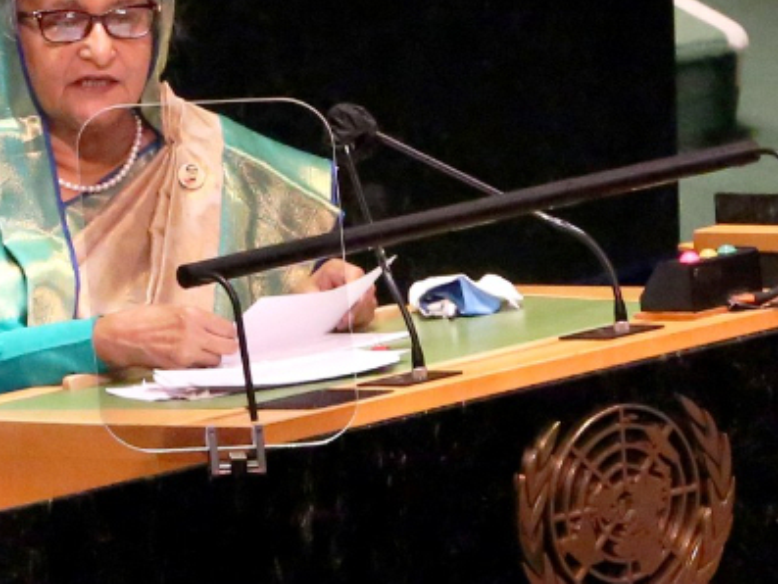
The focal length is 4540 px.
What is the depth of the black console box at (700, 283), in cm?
686.7
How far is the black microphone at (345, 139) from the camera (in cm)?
634.4
